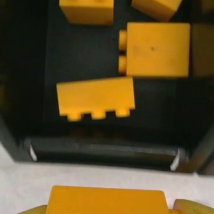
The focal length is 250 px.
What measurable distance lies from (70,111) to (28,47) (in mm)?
46

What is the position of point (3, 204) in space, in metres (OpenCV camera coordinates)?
(-0.083, 0.079, 0.200)

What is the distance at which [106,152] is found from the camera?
0.503 ft

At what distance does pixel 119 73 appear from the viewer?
0.190 meters

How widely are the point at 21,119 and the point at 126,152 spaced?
0.065 metres

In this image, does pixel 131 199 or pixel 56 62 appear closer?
pixel 131 199

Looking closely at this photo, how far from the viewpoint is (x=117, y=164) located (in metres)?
0.164

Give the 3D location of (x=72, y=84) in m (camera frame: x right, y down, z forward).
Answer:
(-0.022, -0.014, 0.160)

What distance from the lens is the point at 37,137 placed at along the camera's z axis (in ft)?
0.507

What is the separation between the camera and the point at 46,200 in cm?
19.9

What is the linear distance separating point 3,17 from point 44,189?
0.434 feet

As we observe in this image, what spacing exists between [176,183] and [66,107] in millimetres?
106

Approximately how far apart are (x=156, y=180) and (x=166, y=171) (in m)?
0.035

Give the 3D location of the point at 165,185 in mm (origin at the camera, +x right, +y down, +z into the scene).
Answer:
(46, 61, 195)

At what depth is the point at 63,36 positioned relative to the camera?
0.190 m

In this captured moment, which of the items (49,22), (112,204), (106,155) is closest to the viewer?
(112,204)

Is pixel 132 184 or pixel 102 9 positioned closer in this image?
pixel 102 9

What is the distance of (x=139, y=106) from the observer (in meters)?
0.191

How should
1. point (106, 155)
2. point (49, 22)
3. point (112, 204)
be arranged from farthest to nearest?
point (49, 22)
point (106, 155)
point (112, 204)

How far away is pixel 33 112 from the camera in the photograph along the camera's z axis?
171 mm

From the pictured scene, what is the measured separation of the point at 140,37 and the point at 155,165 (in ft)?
0.266

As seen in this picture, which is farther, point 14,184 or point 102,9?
point 14,184

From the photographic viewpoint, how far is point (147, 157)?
0.155 meters
